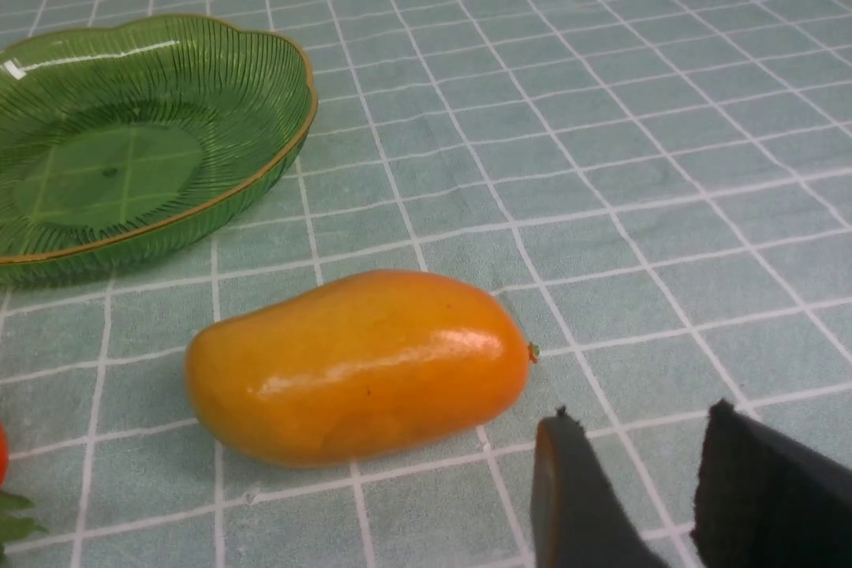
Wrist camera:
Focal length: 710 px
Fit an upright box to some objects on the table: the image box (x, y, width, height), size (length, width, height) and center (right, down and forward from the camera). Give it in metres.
orange object: [185, 270, 351, 197]; [0.113, 0.049, 0.051]; [-0.022, 0.033, 0.246] m

